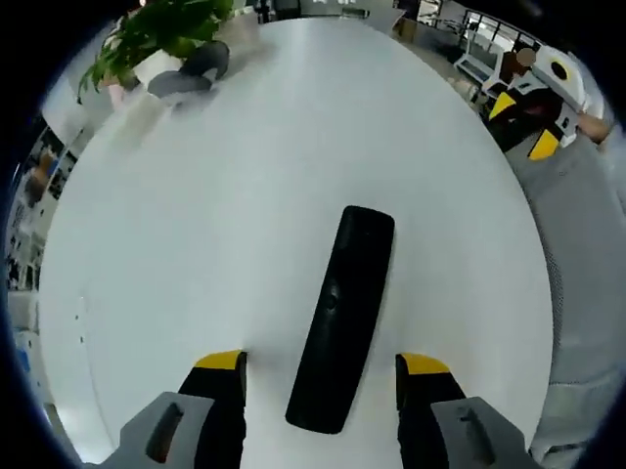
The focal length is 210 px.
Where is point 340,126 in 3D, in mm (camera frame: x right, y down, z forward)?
(17, -127, 180)

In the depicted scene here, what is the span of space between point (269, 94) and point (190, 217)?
0.628 ft

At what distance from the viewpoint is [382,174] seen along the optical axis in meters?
0.161

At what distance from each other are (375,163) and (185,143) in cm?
21.8

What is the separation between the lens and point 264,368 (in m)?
0.115

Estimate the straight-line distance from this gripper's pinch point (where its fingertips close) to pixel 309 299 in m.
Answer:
0.022

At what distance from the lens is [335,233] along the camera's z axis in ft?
0.472

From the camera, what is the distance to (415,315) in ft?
0.415

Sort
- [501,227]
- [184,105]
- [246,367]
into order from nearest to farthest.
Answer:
[246,367] < [501,227] < [184,105]

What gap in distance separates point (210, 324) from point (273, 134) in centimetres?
17.9

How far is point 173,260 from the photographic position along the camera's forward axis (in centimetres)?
13.7

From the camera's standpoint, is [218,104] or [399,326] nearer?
[399,326]

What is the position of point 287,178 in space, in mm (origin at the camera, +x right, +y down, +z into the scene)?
(-30, -60, 159)

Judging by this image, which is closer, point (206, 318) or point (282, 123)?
point (206, 318)

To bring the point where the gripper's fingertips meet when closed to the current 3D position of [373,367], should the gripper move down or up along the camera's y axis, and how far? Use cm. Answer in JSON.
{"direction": "down", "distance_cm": 2.4}

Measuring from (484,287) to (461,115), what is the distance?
254mm

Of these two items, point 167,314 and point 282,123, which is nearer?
point 167,314

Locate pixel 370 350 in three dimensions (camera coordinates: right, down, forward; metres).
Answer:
(0.029, 0.062, 0.120)

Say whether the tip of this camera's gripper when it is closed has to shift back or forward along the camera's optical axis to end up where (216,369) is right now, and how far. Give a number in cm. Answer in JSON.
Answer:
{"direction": "back", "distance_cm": 5.0}

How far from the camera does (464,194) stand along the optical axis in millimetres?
158

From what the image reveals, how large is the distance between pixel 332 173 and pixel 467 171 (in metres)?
0.146

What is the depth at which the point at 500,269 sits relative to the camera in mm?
136

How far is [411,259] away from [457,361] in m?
0.087

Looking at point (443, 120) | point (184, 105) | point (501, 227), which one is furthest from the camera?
point (184, 105)

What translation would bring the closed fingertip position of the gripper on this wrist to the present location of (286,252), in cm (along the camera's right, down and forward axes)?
(-2.3, -5.0, 1.5)

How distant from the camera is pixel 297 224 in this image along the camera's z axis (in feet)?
0.478

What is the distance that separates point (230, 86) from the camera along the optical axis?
0.223 metres
